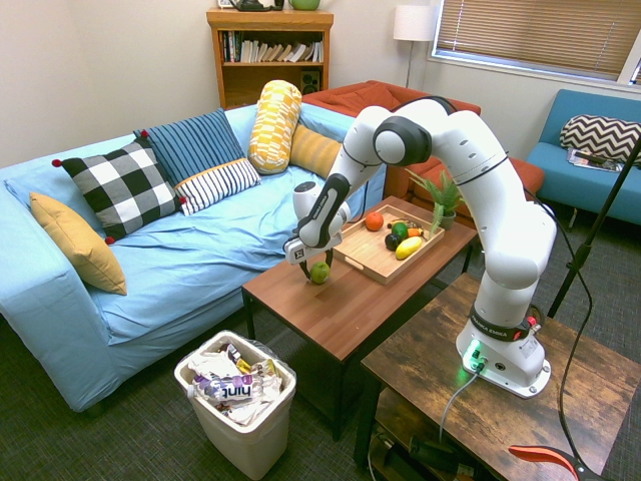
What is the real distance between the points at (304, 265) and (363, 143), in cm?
52.3
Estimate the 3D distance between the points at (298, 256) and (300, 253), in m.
0.012
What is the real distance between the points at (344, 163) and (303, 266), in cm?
45.2
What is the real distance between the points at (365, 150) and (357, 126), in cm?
5.7
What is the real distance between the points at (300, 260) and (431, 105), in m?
0.640
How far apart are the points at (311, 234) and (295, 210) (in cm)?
13.9
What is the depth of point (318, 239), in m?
1.084
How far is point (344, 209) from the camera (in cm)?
114.2
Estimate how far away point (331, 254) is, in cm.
134.7
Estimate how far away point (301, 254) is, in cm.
127.4
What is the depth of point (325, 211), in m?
1.033
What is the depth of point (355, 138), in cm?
92.4
